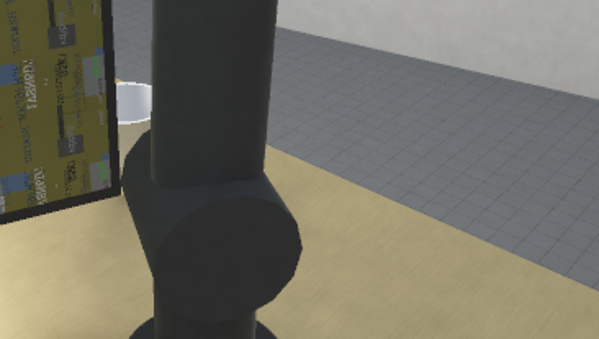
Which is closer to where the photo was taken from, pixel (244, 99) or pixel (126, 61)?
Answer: pixel (244, 99)
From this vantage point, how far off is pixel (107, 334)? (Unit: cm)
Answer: 66
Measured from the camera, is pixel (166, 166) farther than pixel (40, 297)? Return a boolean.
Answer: false
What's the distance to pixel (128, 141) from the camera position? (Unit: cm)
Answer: 78
